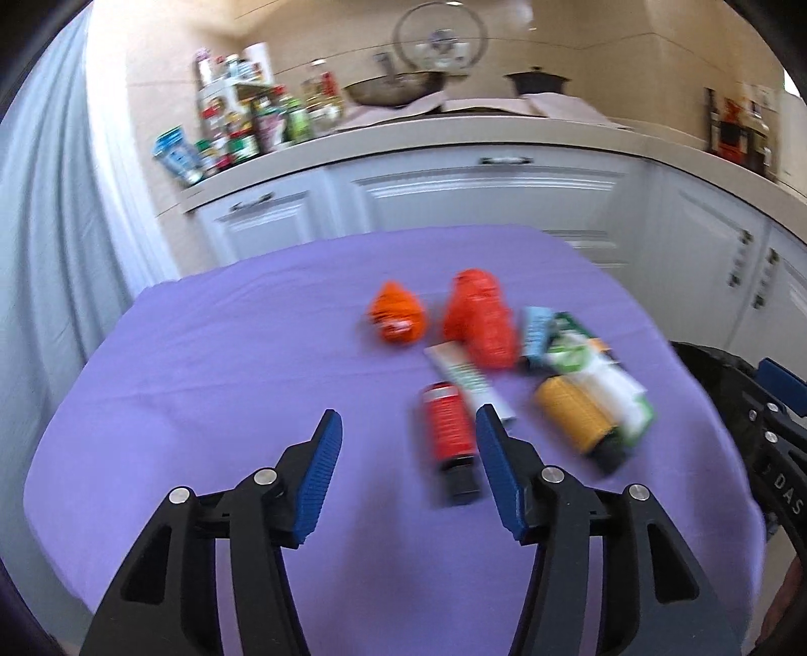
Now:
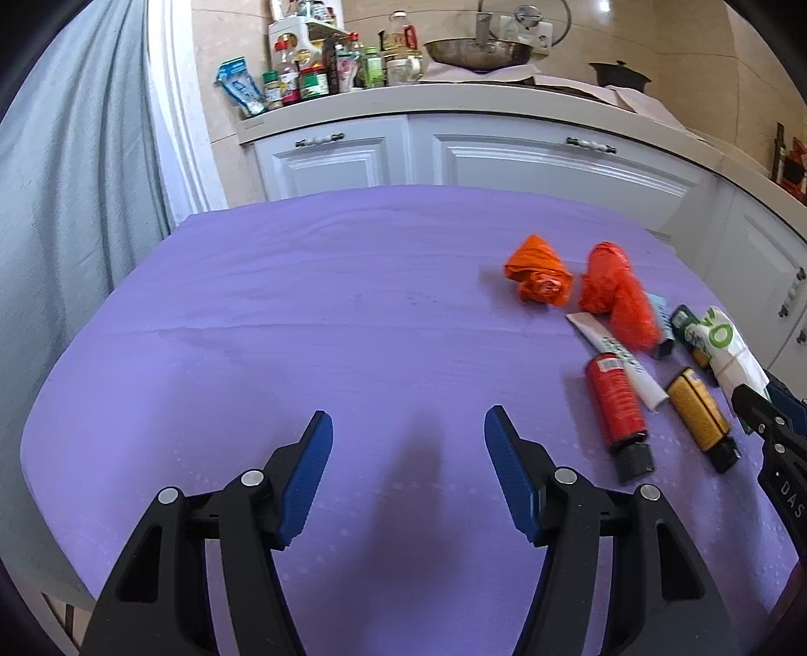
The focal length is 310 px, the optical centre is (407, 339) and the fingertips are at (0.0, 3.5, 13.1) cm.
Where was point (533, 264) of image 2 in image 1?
[385, 309]
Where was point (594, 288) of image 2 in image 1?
[450, 318]
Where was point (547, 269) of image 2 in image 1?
[397, 311]
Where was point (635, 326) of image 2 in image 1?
[481, 351]
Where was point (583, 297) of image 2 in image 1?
[446, 327]
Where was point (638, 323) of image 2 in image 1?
[483, 347]
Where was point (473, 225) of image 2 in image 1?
[365, 273]
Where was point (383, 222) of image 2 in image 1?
[290, 284]
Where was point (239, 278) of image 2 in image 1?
[177, 351]
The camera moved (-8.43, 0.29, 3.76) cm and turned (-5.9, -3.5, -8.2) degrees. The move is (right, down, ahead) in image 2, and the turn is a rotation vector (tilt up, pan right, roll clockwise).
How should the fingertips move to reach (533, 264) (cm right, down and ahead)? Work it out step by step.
Match in image 1: (385, 309)
Lens distortion: too large to triangulate
Estimated depth ≈ 19.8 cm
Right of the camera ≈ 8.7 cm
Down from the camera ≈ -5.2 cm
From the fingertips = (right, down, depth) − fingertips = (8.7, -5.2, 19.8) − (0.0, 3.5, 13.1) = (8.7, -8.7, 6.7) cm
Would closing now pinch that exact spot? no
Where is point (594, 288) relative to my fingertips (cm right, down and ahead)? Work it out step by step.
Match in image 1: (450, 318)
Lens distortion: too large to triangulate
Estimated depth ≈ 19.0 cm
Right of the camera ≈ 13.3 cm
Down from the camera ≈ -3.6 cm
From the fingertips = (right, down, depth) − fingertips = (13.3, -3.6, 19.0) − (0.0, 3.5, 13.1) = (13.3, -7.1, 5.9) cm
Would closing now pinch that exact spot? no
